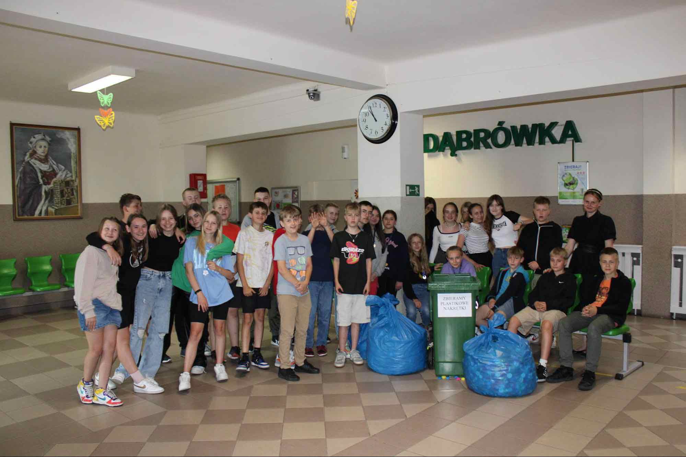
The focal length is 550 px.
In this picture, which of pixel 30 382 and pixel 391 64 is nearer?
pixel 30 382

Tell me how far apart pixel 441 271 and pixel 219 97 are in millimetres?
4610

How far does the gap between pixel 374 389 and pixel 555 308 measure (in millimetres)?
1823

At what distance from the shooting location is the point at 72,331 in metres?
6.94

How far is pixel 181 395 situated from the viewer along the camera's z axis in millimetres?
4547

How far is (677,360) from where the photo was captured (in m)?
5.36

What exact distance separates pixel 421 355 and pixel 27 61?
17.6 ft

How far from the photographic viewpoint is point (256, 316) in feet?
17.1

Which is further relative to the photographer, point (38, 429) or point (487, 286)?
point (487, 286)

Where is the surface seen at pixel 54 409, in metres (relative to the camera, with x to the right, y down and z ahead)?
(-2.27, 1.42, 4.34)

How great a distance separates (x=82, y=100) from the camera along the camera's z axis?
27.7ft

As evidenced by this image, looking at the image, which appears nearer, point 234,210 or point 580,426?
point 580,426

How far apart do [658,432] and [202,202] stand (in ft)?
27.2

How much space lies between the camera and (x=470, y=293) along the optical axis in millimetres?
4828

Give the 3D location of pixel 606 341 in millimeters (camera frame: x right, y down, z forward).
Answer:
(2932, 1256, 6145)

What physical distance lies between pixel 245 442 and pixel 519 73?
4.42m

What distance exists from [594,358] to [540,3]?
305 centimetres

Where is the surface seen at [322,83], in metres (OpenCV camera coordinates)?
(-0.28, -1.92, 7.32)

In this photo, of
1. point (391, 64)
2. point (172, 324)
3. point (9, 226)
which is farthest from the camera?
point (9, 226)

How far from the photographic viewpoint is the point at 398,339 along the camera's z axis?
4.93 metres

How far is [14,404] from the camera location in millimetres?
4449

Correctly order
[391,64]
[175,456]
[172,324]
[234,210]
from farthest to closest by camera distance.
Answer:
[234,210]
[391,64]
[172,324]
[175,456]

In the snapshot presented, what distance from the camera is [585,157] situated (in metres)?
7.56
